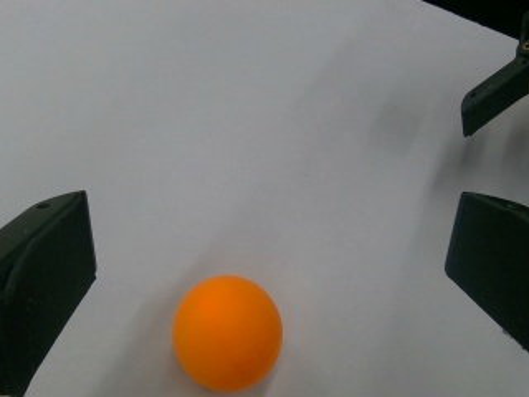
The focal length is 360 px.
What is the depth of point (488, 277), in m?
0.08
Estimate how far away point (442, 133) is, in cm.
24.7
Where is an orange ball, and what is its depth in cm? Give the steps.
Pixel: (227, 331)
Opposite edges: (172, 333), (281, 333)
Size in the image = 281 - 172 = 109 px
Actual size: about 3.8 cm
Distance from the camera = focal length * actual size / size in the image = 360 * 3.8 / 109 = 12.6 cm
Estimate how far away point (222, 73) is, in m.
0.24
